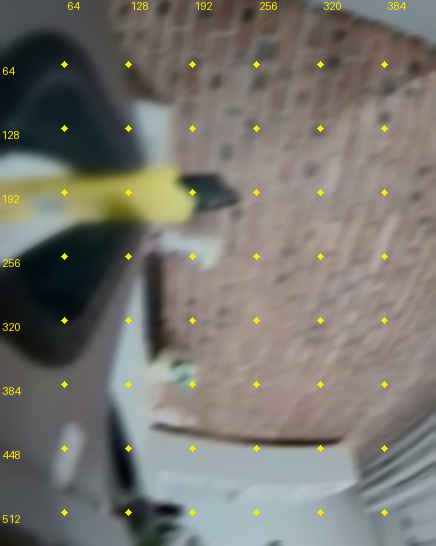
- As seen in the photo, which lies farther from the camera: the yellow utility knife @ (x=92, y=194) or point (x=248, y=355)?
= point (x=248, y=355)
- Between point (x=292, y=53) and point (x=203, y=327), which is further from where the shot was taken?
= point (x=203, y=327)
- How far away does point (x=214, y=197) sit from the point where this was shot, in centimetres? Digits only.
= 10.1
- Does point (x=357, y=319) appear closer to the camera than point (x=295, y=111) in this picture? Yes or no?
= No.
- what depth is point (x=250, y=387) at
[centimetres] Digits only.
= 117.0
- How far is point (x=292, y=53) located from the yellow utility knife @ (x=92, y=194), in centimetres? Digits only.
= 59.7
